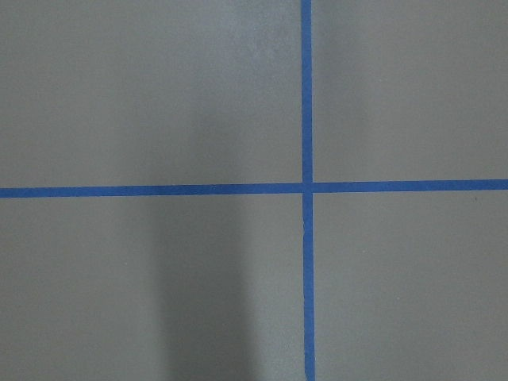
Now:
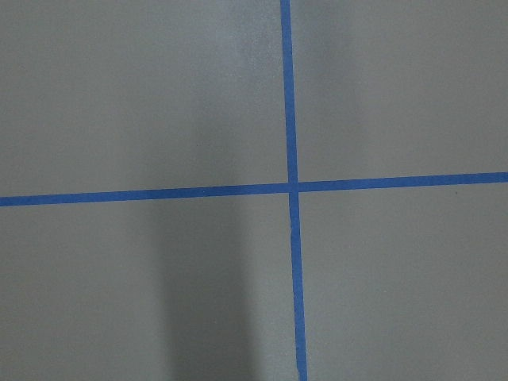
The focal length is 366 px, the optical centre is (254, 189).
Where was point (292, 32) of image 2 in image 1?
[312, 25]
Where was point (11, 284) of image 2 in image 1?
[7, 279]
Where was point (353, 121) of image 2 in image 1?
[372, 121]
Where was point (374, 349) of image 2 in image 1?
[384, 356]
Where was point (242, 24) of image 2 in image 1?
[259, 13]
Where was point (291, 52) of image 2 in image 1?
[310, 46]
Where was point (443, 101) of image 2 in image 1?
[466, 104]
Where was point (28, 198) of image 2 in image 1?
[27, 190]
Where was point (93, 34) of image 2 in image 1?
[100, 17]
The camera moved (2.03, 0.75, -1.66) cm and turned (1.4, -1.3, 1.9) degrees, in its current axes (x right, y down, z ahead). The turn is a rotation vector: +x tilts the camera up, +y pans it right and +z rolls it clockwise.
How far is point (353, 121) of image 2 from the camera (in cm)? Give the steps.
Match in image 1: (372, 121)
Lens distortion: small
With the camera's turn undone = (372, 121) rotated by (-1.4, 1.3, -1.9) degrees = (379, 126)
Parallax in x = 379 - 353 = 26 px
Pixels from centre = 379 - 254 = 125 px
Depth = (focal length * move right - pixels from centre * move ahead) / parallax = (366 * 2.03 - 125 * (-1.66)) / 26 = (742.98 - (-207.5)) / 26 = 950.48 / 26 = 36.6 cm
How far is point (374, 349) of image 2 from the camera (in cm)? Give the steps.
Match in image 1: (384, 356)
Lens distortion: small
With the camera's turn undone = (384, 356) rotated by (-1.4, 1.3, -1.9) degrees = (401, 364)
Parallax in x = 401 - 374 = 27 px
Pixels from centre = 401 - 254 = 147 px
Depth = (focal length * move right - pixels from centre * move ahead) / parallax = (366 * 2.03 - 147 * (-1.66)) / 27 = (742.98 - (-244.02)) / 27 = 987 / 27 = 36.6 cm
